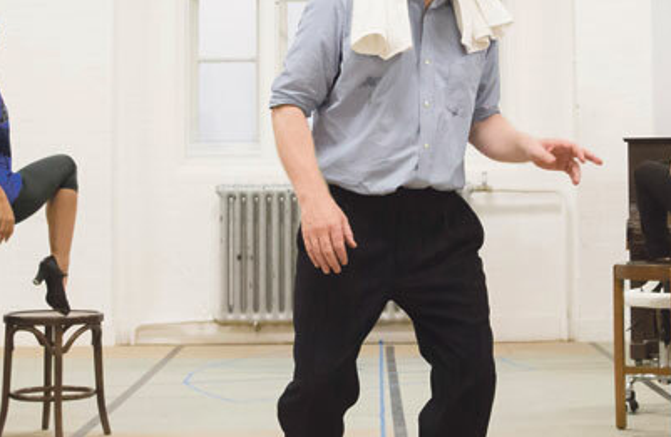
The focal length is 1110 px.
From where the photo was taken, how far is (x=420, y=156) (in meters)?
2.14

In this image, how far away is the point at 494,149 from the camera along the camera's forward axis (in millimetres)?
2304

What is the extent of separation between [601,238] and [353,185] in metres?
4.54

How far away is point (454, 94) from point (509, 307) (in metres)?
4.61

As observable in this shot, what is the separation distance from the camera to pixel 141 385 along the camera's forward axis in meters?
5.18

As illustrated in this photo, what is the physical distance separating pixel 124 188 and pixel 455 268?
190 inches

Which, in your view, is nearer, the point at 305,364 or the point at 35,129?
the point at 305,364

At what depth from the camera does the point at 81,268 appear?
6637 mm

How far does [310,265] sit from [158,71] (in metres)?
5.00

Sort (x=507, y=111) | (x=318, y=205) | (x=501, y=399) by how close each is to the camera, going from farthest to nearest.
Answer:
(x=507, y=111) → (x=501, y=399) → (x=318, y=205)

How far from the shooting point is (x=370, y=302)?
2.18 m

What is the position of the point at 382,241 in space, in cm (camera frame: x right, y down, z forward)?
(9, 5, 217)

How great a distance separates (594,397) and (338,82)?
2789 mm

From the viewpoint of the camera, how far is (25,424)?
166 inches

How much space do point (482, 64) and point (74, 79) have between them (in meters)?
4.77

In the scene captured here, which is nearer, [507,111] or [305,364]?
[305,364]

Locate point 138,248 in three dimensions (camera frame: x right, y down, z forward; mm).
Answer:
(-1180, 181, 6827)

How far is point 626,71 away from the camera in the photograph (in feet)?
21.1

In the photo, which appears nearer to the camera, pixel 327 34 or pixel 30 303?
pixel 327 34

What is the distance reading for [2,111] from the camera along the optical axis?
388cm

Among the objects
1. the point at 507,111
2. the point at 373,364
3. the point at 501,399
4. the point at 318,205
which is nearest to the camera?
the point at 318,205

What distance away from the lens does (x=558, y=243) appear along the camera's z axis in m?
6.64

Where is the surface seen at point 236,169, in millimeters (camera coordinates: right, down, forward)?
(-598, -296, 6874)
